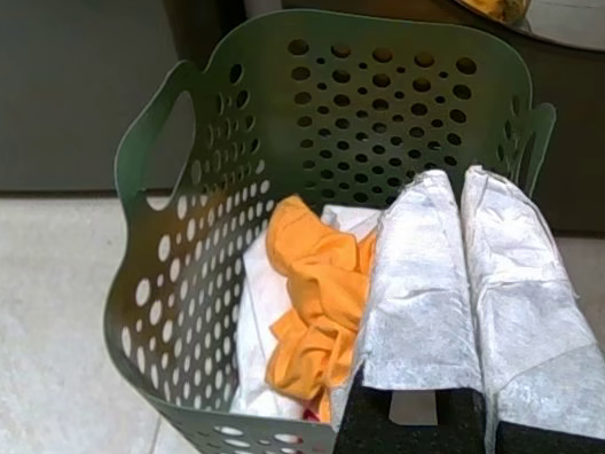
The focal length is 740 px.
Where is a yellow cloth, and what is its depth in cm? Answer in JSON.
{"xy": [315, 252], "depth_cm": 69.4}
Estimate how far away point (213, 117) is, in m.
0.63
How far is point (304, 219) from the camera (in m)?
0.73
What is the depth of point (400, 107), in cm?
73.0
